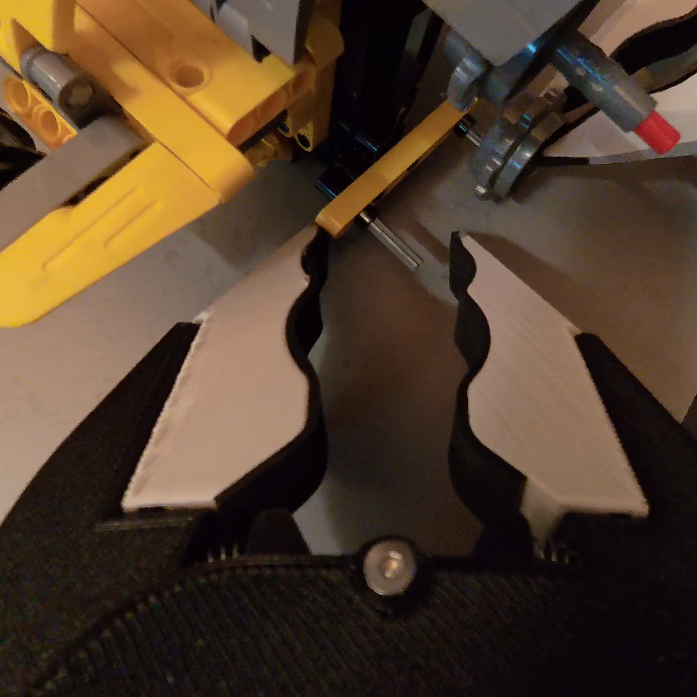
> Looking at this photo, what's the depth of the surface at (665,498), in cm?
6.3
> Compute the depth of the surface at (383,315) in camera coordinates. Measure in cm.
15.1
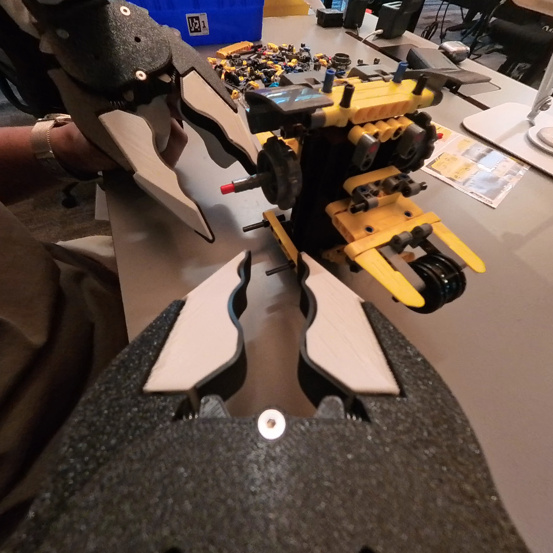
> Looking at this photo, what's the depth of the surface at (429,21), in cm?
279.1
> Compute the depth of the surface at (263,240) in camera coordinates. Measure in cm.
22.2
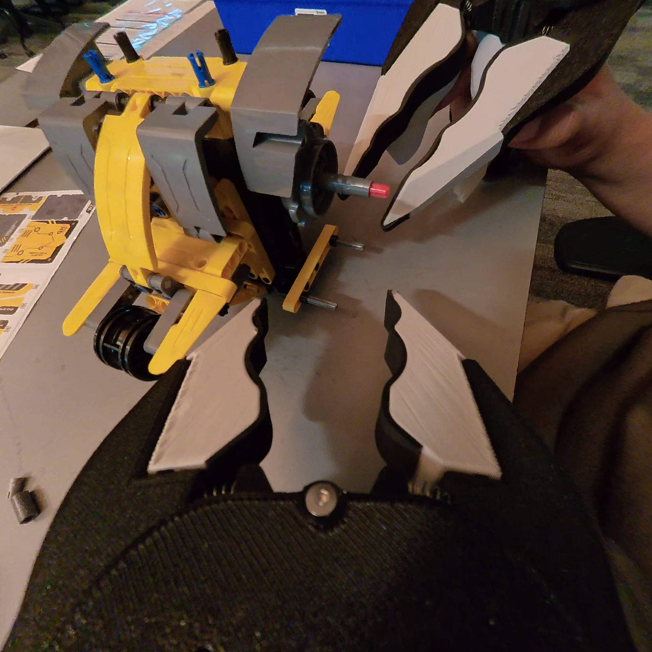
> Looking at this photo, what's the depth of the surface at (464,395), in cm?
7.9
> Compute the depth of the surface at (213,248) in camera coordinates. Measure in cm.
12.7
